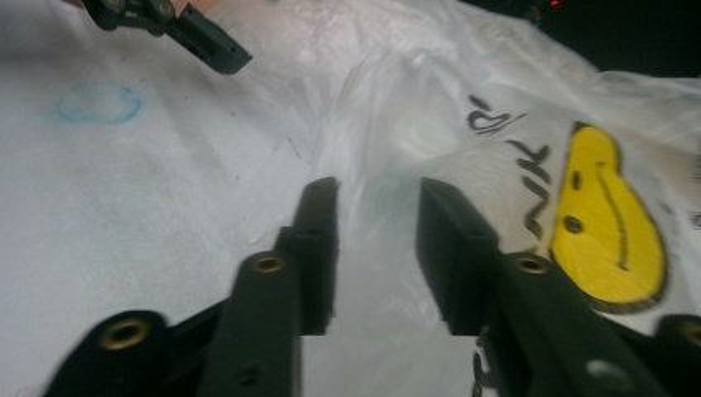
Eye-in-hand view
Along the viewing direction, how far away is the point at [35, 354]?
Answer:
15.0 cm
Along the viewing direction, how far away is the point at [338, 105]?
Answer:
29.1 cm
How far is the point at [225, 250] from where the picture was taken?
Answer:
19.6 cm
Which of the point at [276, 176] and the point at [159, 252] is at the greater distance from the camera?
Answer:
The point at [276, 176]
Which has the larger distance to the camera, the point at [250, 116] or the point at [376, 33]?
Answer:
The point at [376, 33]
